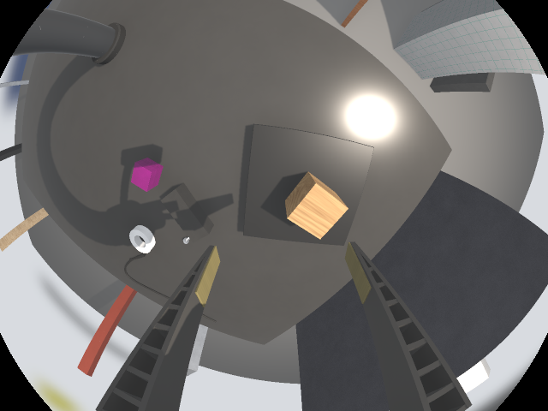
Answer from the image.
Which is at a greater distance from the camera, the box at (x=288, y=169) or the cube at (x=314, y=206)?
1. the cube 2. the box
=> 2. the box
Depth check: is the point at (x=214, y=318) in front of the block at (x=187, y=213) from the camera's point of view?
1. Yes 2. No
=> 2. No
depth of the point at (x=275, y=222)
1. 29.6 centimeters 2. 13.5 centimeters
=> 1. 29.6 centimeters
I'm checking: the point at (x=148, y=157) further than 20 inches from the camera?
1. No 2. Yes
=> 1. No
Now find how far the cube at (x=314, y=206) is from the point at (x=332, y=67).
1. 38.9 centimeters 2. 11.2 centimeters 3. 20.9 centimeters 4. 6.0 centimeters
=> 3. 20.9 centimeters
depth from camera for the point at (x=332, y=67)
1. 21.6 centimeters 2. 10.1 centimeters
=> 1. 21.6 centimeters
